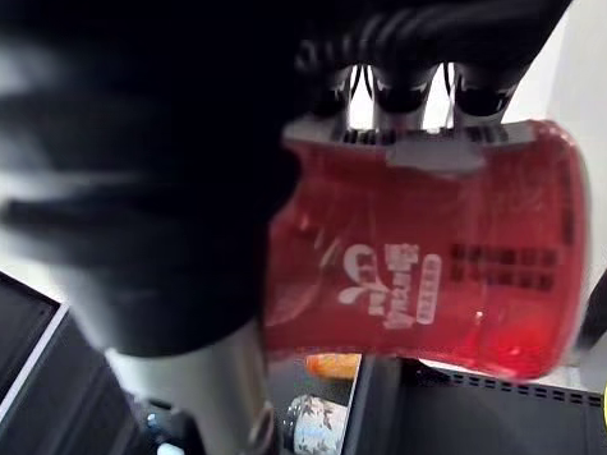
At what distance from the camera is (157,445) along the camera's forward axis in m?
0.075

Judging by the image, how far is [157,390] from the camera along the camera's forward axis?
0.223 feet

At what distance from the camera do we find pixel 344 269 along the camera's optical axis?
0.291 ft

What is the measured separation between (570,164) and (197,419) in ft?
0.327

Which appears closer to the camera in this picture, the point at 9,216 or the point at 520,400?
the point at 9,216

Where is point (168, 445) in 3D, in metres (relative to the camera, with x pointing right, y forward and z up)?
(-0.026, 0.074, -0.043)

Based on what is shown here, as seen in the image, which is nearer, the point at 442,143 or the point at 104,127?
the point at 104,127

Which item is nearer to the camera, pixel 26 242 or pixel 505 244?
pixel 26 242

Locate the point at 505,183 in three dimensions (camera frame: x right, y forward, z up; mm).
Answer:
(48, 91, 11)

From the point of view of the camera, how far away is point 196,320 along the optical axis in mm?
63

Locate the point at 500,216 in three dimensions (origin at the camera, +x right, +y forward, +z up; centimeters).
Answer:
(4.6, 8.8, 0.3)

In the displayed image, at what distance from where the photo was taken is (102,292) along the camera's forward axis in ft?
0.193

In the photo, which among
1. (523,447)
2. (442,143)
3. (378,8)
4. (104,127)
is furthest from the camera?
(523,447)

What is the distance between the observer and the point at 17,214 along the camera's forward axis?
54 mm

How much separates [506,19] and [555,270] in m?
0.053

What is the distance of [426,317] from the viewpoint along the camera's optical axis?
0.287 ft

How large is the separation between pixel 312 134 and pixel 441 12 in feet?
0.162

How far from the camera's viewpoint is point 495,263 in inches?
3.35

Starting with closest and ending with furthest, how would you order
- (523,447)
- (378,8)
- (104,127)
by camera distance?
(104,127), (378,8), (523,447)

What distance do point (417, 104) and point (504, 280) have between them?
0.075 m

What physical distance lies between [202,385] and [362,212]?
0.166 ft

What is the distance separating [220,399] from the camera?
0.070 meters

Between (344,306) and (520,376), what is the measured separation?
0.048m
